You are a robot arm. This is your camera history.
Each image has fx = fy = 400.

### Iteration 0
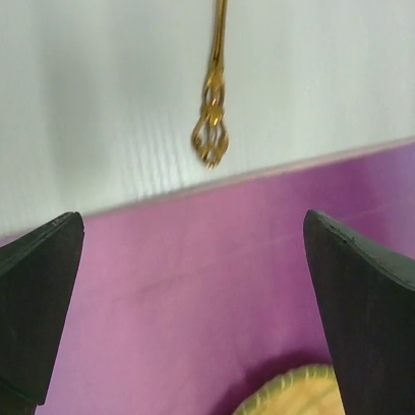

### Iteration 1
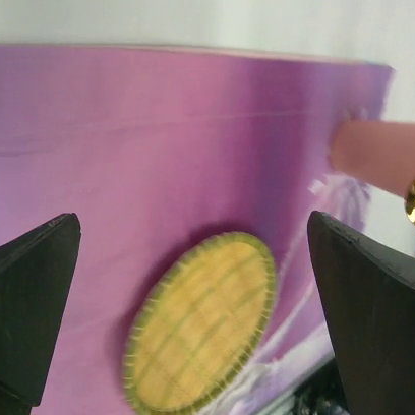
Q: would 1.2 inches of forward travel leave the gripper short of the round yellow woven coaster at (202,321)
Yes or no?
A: Yes
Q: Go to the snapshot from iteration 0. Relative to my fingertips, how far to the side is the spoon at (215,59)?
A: Right: 0.6 inches
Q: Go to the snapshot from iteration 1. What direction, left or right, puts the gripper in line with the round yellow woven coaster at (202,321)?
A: Right
